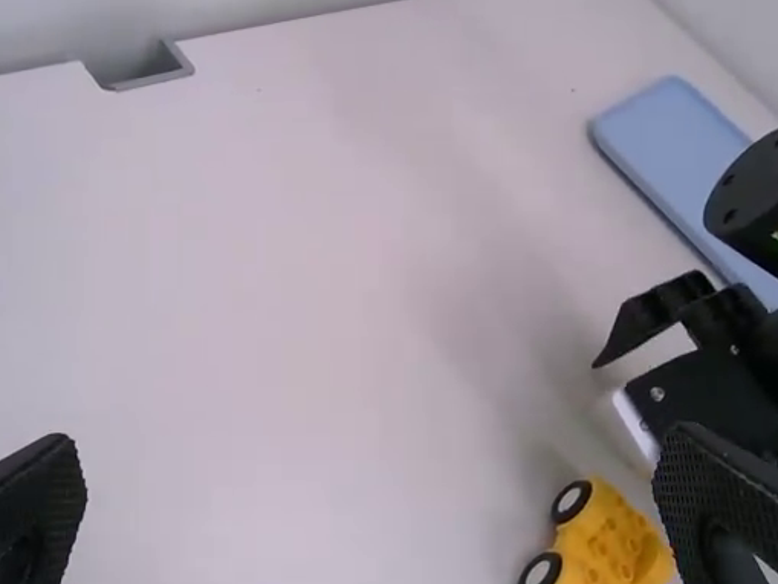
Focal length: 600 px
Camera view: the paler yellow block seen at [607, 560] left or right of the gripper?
That's right.
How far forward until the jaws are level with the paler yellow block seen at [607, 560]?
I'd say 0.13 m.
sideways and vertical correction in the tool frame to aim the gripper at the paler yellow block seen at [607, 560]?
It's 0.12 m right and 0.20 m down in the gripper's frame.
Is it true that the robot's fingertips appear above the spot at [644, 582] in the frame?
Yes.
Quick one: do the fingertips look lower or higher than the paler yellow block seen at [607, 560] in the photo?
The fingertips are higher in the photo.
